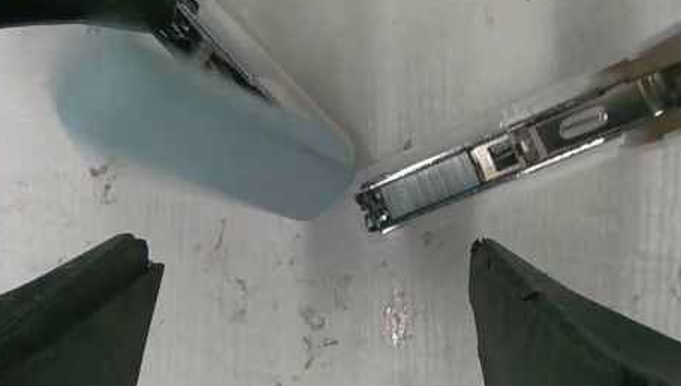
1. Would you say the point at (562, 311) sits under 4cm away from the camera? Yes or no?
no
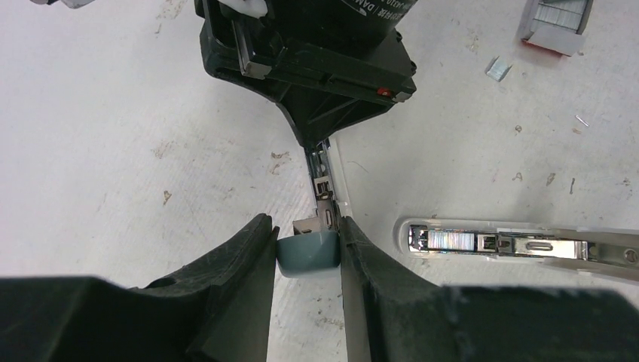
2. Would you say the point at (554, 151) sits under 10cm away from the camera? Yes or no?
no
